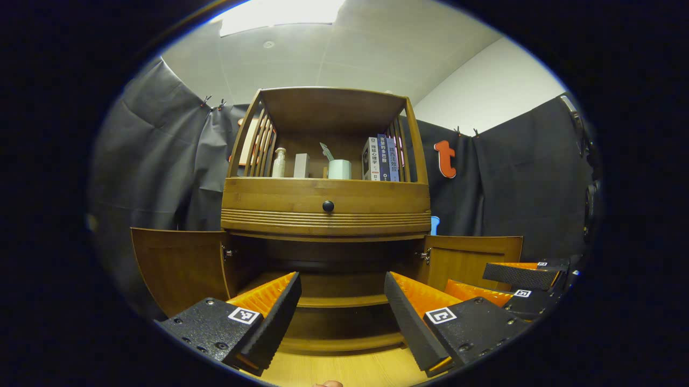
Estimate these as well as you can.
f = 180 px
Prompt: Figure out the depth difference between the bottle seen at (x=279, y=162) and the closer wooden shoe cabinet seen at (x=325, y=209)
Give it in centimeters.
Response: 25.0cm

Prompt: I want the one farther from the camera, the inner shelves seen at (x=334, y=301) or the mug seen at (x=339, y=169).
Response: the mug

Prompt: Work out how far pixel (x=220, y=157) is from the camera's viewpoint. Give it in centimeters.
Response: 69.7cm

Prompt: Please tell me the depth of pixel (x=289, y=128) as seen from the camera. Give it in centimeters.
Response: 74.3cm

Prompt: which is deeper pixel (x=289, y=153) or pixel (x=336, y=191)
Response: pixel (x=289, y=153)

Prompt: What's the camera's distance to pixel (x=211, y=210)? Give it in centimeters.
Response: 61.9cm

